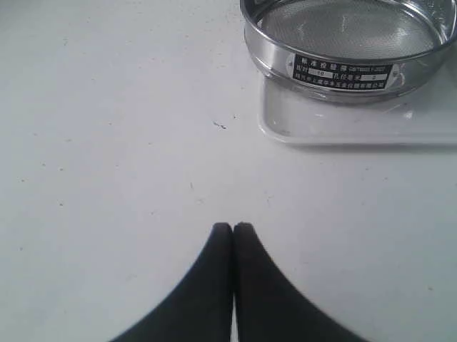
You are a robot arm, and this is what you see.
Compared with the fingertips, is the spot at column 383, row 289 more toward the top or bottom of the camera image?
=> bottom
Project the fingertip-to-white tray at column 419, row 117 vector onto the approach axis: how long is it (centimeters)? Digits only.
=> 19.2
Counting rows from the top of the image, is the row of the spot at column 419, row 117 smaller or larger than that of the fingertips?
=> smaller
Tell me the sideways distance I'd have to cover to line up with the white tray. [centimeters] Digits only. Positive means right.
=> 16.1
